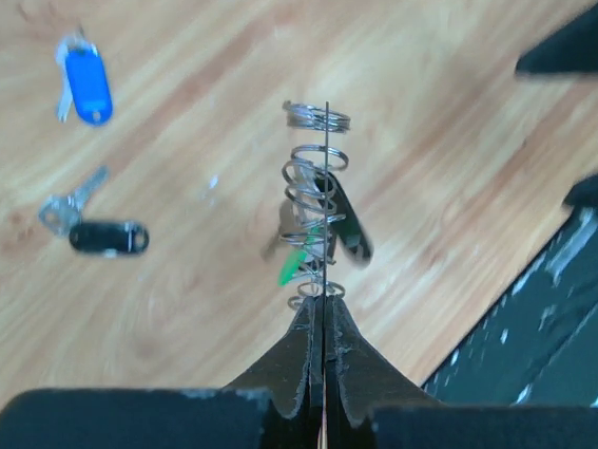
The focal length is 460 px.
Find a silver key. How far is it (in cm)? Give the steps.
Position in the image: (63, 207)
Endpoints: (47, 228), (104, 166)
Size in the image = √((104 − 47)² + (228 − 166)²) = 84 px
True size ≈ 5.4 cm
Depth = focal length × true size / size in the image = 460 × 5.4 / 84 = 29.6 cm
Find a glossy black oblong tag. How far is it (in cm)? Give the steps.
Position in the image: (110, 239)
Endpoints: (69, 239), (148, 239)
Size in the image = 148 − 69 = 79 px
True size ≈ 4.8 cm
Depth = focal length × true size / size in the image = 460 × 4.8 / 79 = 27.9 cm
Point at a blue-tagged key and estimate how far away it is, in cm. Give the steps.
Position in the image: (78, 59)
Endpoints: (83, 38), (85, 120)
Size in the image = √((85 − 83)² + (120 − 38)²) = 82 px
True size ≈ 5.4 cm
Depth = focal length × true size / size in the image = 460 × 5.4 / 82 = 30.3 cm
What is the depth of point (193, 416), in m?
0.034
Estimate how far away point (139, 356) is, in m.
0.303
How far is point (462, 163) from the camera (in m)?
0.349
